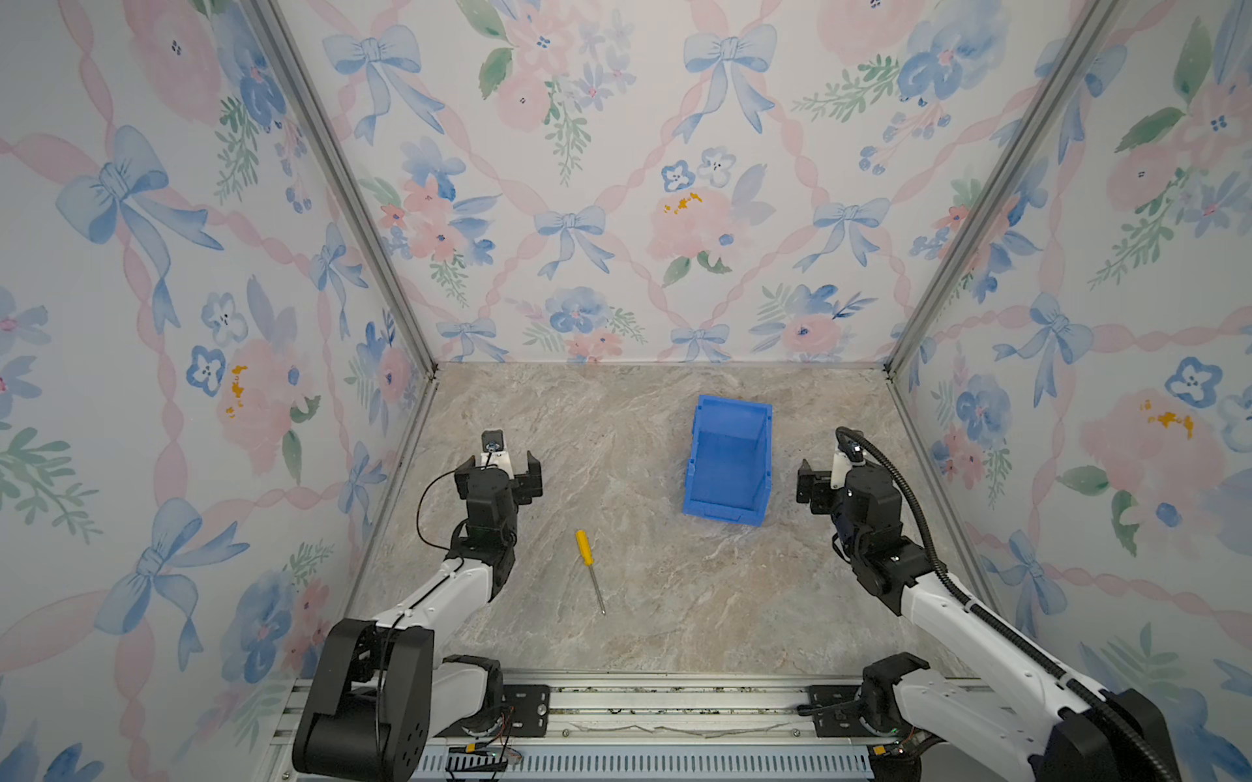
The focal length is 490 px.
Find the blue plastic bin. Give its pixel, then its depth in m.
(731, 449), 1.064 m
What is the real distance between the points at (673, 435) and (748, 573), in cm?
33.6
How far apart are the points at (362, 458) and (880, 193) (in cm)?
113.5
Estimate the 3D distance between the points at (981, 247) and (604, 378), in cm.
82.8
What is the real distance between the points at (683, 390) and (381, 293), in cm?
70.8
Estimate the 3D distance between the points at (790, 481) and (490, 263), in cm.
78.6
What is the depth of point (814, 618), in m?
0.85
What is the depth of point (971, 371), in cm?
98.9
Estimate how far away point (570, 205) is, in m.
0.95
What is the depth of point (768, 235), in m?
0.99
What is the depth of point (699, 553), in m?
0.92
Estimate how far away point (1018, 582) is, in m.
0.87
